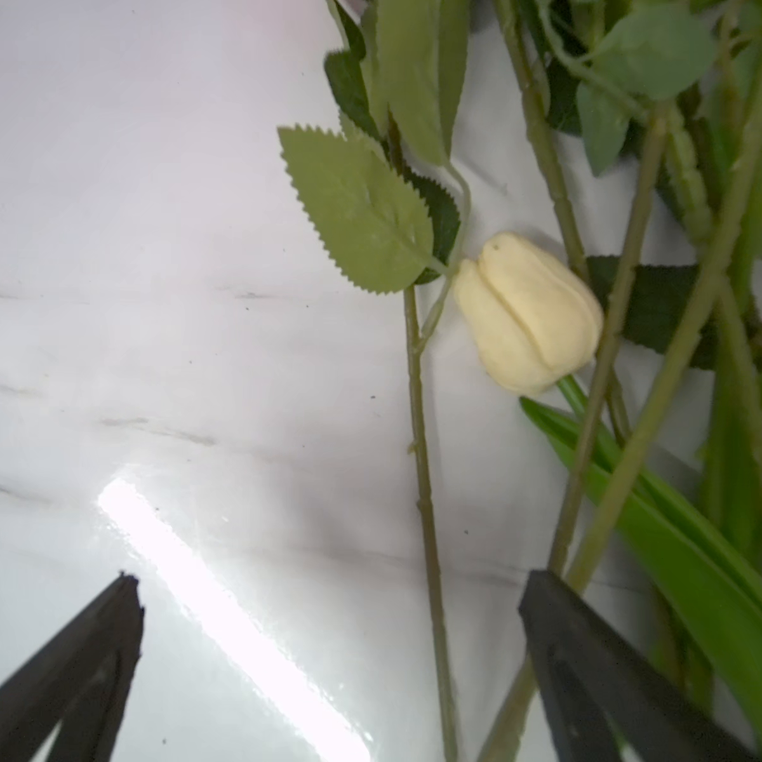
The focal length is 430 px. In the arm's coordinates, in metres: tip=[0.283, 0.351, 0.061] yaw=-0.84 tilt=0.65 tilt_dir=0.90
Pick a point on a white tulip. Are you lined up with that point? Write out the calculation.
White tulip: pixel (531, 310)
Spot straight below the gripper: (349, 557)
Offset right in the picture ≈ 0.050 m
Offset up in the picture ≈ 0.066 m
Picture right, in the arm's axes = (cos(yaw), sin(yaw)) = (cos(-0.84), sin(-0.84)) = (0.667, -0.745)
Picture up, in the arm's axes = (-sin(yaw), cos(yaw)) = (0.745, 0.667)
Move = offset right × picture right + offset up × picture up = 0.050 × (0.667, -0.745) + 0.066 × (0.745, 0.667) = (0.083, 0.007) m
Goal = tip + move = (0.283, 0.351) + (0.083, 0.007) = (0.366, 0.358) m
Length of the move = √(0.083² + 0.007²) = 0.083 m
Lined up (within 0.02 m)? 0.083 ≥ 0.02, so no
